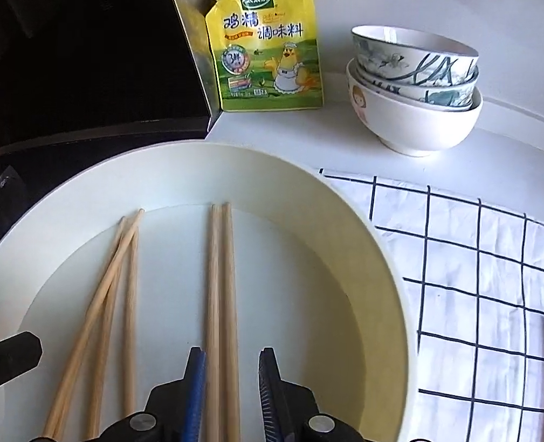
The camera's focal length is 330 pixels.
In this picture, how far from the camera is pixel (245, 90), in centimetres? 38.0 cm
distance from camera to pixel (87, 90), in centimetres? 37.0 cm
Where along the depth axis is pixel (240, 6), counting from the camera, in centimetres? 32.2 cm
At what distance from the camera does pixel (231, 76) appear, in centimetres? 37.5 cm
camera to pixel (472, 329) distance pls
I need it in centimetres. 19.6 cm
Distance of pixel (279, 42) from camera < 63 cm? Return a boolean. true
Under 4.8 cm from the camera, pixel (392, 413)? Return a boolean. false
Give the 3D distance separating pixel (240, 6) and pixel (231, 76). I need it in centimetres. 9.2 cm
